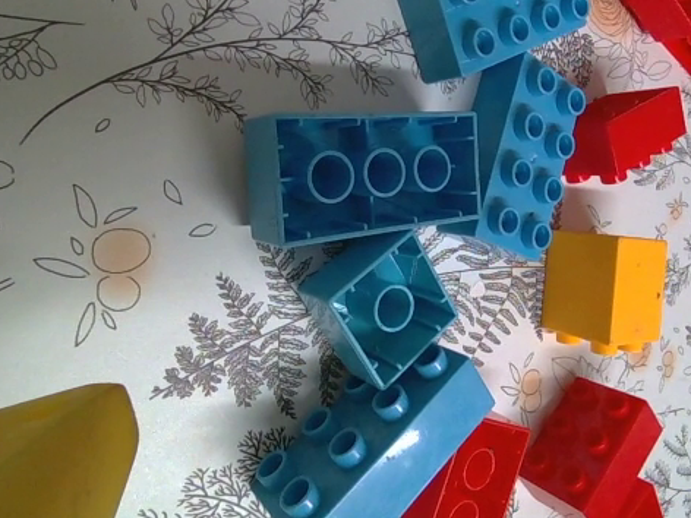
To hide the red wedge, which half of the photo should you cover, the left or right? Right
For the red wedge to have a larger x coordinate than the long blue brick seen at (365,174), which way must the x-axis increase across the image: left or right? Right
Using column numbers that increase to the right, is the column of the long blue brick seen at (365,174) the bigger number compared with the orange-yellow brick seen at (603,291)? No
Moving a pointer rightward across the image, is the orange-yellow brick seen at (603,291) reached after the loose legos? Yes
